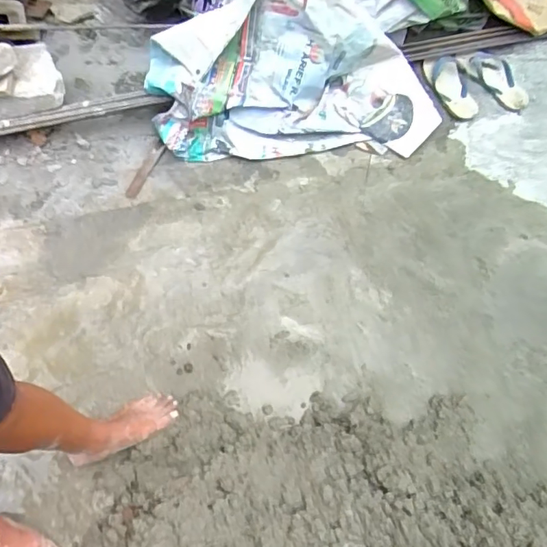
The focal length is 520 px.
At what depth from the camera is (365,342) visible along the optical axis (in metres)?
1.29

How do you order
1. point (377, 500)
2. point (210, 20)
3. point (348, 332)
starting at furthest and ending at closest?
1. point (210, 20)
2. point (348, 332)
3. point (377, 500)

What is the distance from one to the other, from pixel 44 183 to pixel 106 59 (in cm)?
48.1

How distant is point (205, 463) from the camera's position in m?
1.09

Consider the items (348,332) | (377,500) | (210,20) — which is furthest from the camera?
(210,20)

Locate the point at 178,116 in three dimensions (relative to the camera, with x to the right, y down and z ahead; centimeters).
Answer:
(-25.8, -42.5, 141.1)

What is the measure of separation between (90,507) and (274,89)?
117.5 cm

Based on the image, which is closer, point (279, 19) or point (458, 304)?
point (458, 304)

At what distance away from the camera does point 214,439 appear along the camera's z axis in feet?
3.70

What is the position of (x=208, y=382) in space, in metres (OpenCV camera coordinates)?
(-0.152, 0.255, 1.221)

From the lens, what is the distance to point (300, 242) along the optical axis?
140.1 cm

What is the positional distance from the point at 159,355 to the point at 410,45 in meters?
1.24

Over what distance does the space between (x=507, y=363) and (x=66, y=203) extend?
120.7 cm

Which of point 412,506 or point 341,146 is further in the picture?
point 341,146

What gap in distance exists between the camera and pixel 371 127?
1546mm

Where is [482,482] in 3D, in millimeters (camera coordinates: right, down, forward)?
(466, 466, 1156)

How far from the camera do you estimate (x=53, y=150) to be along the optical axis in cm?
145.8

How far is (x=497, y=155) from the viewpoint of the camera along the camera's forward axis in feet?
5.10

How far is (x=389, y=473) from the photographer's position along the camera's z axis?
40.92 inches

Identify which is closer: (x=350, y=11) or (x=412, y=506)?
(x=412, y=506)

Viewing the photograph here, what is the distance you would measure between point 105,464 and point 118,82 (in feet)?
3.63

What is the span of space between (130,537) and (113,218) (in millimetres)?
770

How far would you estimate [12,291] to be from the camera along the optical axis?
51.03 inches
